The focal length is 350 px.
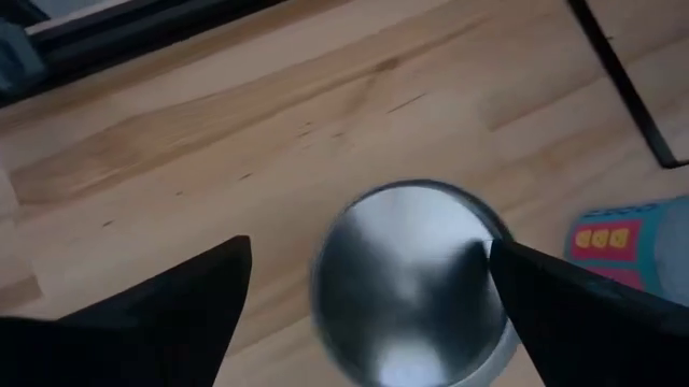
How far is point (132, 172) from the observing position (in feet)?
0.651

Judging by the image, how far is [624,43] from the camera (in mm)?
238

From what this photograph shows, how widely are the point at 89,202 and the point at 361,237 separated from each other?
172mm

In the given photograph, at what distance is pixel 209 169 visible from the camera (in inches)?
7.96

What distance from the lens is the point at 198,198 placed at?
7.86 inches

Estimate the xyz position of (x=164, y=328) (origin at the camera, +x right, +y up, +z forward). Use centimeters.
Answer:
(-3.3, -2.4, 6.3)

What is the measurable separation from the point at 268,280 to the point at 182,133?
0.326 feet

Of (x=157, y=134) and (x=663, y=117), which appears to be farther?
(x=663, y=117)

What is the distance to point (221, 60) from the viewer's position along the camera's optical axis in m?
0.211

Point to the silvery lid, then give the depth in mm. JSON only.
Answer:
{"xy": [415, 273], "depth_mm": 107}

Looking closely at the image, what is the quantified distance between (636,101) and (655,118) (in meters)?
0.017

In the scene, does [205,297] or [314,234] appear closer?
[205,297]

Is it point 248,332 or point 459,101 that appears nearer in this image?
point 248,332

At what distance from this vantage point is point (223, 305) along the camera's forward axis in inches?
3.41

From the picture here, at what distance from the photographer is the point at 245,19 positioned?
216mm

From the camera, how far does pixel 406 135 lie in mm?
215

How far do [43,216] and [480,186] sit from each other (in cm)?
25.2

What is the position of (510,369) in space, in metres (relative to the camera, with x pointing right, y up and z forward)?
(0.096, -0.101, 0.201)
